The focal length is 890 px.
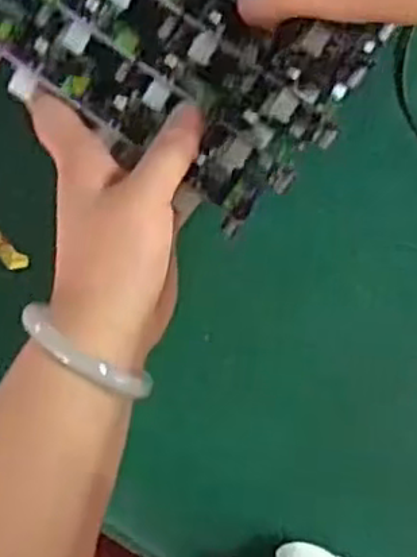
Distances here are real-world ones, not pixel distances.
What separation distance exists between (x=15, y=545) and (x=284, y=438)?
0.26 metres

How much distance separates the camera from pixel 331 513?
58.3 cm

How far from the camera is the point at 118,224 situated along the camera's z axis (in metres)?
0.39

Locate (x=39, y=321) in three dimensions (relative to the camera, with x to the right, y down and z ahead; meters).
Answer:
(-0.073, 0.019, 0.384)

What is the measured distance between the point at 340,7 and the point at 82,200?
14.1cm

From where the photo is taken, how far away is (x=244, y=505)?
1.941 feet

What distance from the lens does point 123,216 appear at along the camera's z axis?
0.39 metres

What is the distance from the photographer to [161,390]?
591 millimetres

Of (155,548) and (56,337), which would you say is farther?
(155,548)

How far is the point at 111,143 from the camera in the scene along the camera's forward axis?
422mm

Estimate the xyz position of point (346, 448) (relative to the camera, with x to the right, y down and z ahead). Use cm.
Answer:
(9.0, 11.1, 58.5)

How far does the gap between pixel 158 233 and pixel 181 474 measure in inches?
9.99

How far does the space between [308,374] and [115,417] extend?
0.734 ft

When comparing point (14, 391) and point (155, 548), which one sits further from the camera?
point (155, 548)

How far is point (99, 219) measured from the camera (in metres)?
0.39

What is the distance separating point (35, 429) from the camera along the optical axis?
0.38 meters

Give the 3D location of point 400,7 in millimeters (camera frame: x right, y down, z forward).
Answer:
(79, -112, 363)

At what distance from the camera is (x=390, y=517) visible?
573mm

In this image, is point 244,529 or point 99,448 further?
point 244,529

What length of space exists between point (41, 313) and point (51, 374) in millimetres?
27

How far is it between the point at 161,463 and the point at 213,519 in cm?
5.1
